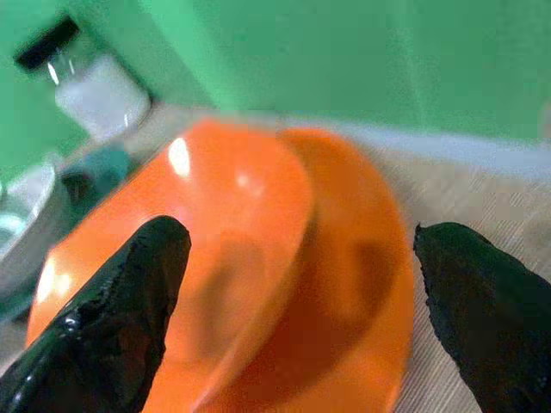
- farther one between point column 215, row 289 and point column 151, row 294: point column 215, row 289
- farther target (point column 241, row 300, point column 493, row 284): point column 241, row 300
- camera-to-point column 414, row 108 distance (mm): 179
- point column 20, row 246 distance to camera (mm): 269
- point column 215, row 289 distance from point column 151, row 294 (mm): 122
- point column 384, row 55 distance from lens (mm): 167
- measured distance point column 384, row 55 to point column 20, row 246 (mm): 290
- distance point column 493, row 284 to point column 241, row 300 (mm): 128
